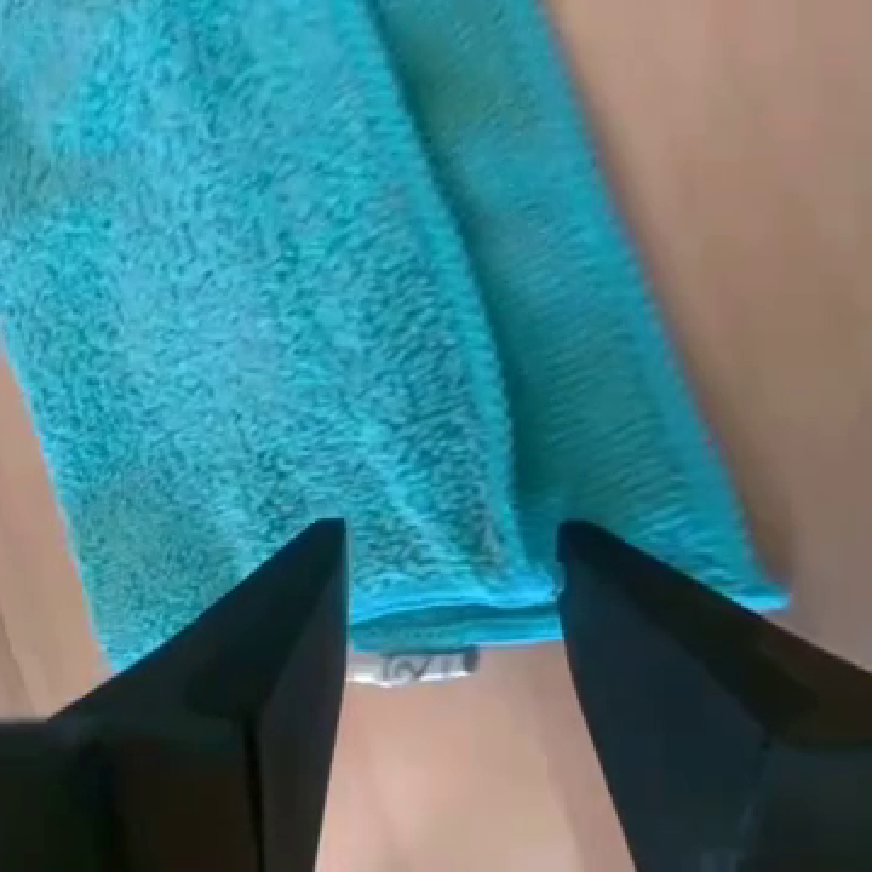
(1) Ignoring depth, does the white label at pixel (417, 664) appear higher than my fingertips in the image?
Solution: no
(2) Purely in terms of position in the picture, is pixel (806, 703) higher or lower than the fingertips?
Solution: lower
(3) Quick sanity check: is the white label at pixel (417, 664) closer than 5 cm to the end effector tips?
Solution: yes
